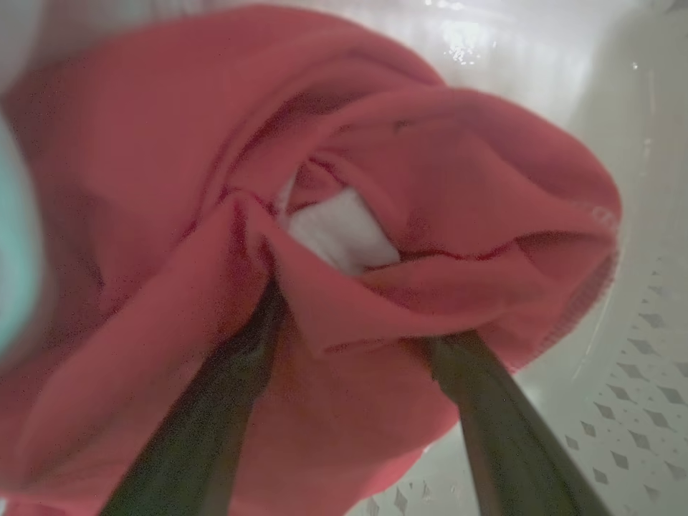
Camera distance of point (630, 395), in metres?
Close to 0.13 metres.
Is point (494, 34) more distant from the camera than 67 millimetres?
yes
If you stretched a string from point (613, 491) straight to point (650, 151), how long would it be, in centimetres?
13 centimetres
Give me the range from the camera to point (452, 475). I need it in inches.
That's 6 inches.
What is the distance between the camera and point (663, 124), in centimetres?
I'd say 9 centimetres.
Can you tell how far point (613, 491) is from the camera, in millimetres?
Depth: 127 millimetres.
